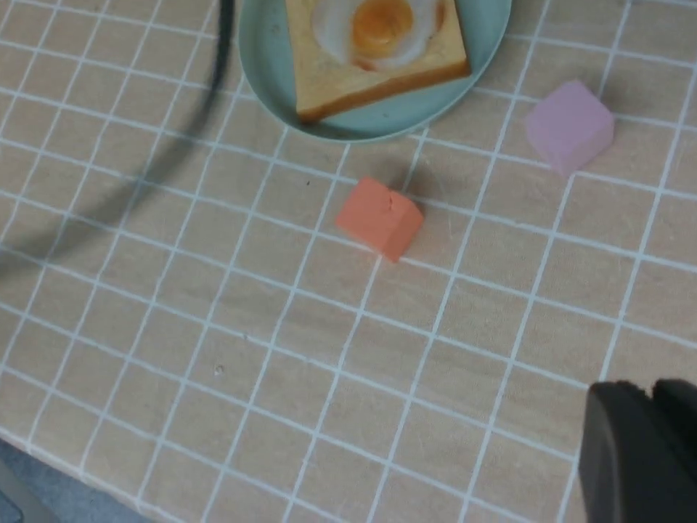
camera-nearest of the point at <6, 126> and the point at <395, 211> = The point at <395, 211>
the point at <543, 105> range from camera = 37.0 cm
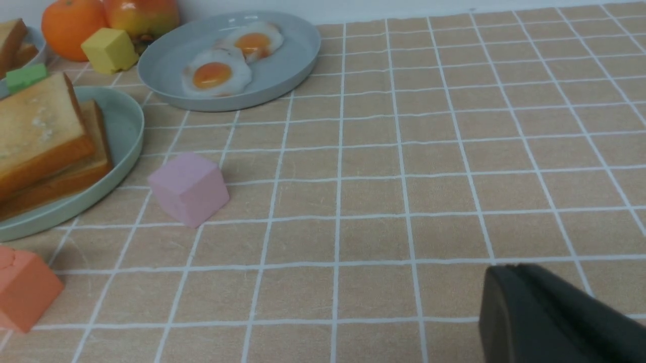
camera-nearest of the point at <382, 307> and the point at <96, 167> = The point at <382, 307>
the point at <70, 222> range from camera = 33.6 cm
